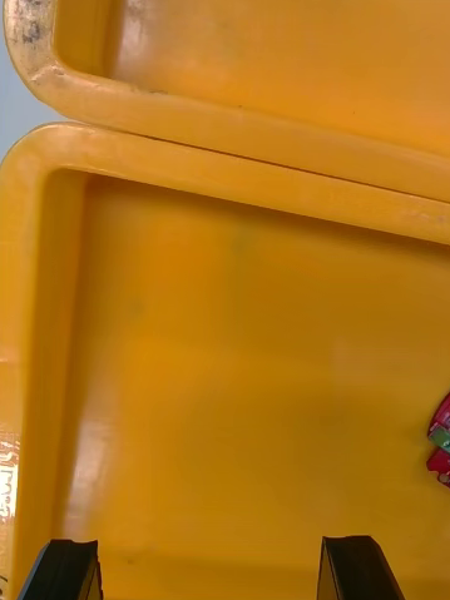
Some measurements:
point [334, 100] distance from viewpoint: 9in
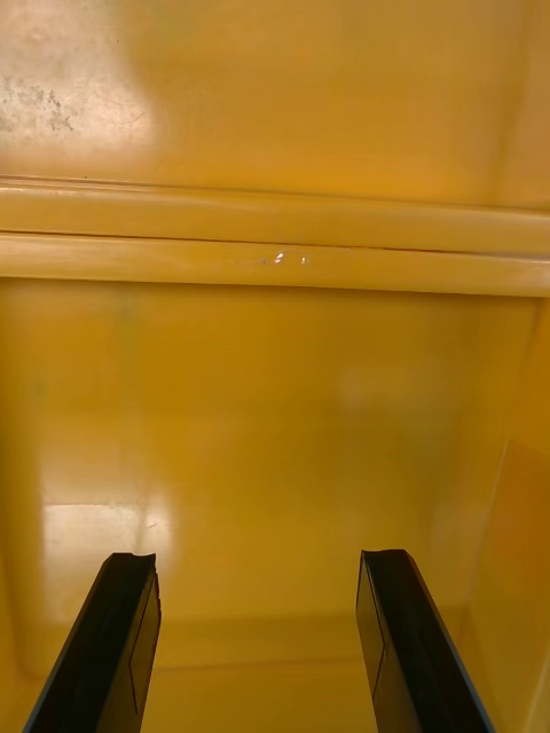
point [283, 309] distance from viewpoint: 9in
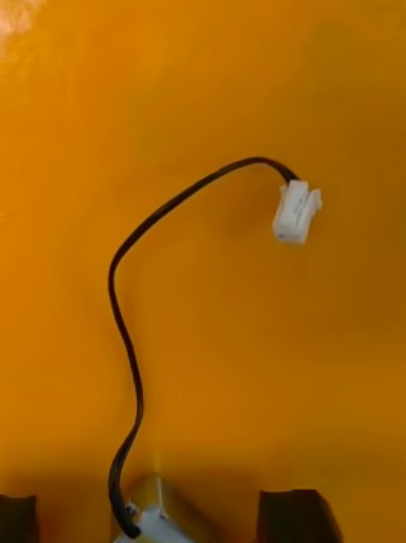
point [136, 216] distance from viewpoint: 4in
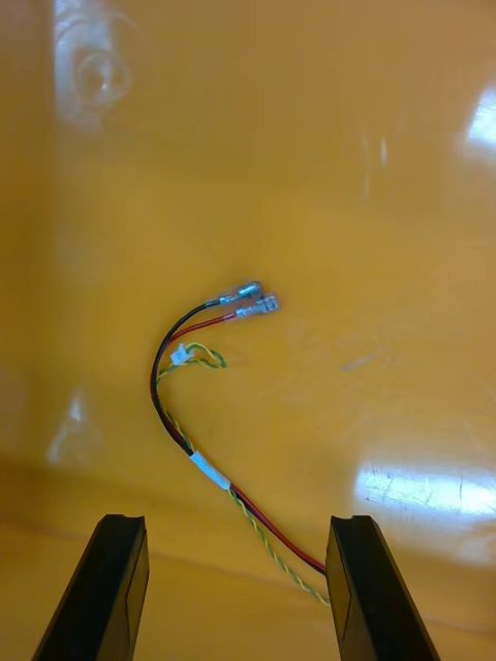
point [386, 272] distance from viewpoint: 6in
